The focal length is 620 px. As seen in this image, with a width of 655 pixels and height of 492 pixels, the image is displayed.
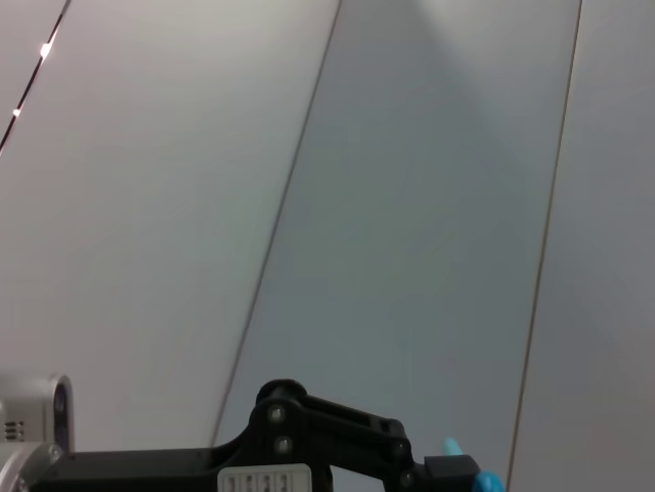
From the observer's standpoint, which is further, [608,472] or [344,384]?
[344,384]

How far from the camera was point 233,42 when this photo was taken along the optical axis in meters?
0.856

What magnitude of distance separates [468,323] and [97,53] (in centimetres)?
52.4

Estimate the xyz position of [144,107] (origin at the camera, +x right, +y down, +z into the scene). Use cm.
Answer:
(-23.4, -17.3, 77.0)

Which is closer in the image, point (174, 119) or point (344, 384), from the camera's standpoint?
point (344, 384)

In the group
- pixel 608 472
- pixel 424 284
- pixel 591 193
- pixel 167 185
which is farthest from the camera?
pixel 167 185

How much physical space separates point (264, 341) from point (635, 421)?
0.468 metres

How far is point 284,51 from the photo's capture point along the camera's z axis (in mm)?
912

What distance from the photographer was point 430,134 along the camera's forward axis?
74.9 cm

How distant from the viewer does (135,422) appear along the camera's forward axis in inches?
29.79

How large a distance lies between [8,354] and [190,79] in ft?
1.300

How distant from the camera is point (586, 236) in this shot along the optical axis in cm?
56.8

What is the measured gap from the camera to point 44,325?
27.37 inches

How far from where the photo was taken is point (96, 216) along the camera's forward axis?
2.393ft

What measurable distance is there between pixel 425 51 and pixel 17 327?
0.589m

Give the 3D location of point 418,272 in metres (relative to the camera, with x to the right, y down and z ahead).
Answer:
(0.093, 0.028, 0.684)

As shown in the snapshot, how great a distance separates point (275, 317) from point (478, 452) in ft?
1.140

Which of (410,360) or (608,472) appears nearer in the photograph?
(608,472)

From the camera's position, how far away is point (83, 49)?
0.724 meters

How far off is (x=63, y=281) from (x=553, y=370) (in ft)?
1.728

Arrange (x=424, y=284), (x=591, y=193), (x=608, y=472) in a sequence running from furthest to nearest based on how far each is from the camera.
(x=424, y=284) → (x=591, y=193) → (x=608, y=472)

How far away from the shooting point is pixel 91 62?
730 millimetres

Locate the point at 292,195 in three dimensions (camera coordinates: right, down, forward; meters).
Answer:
(-0.061, -0.075, 0.898)
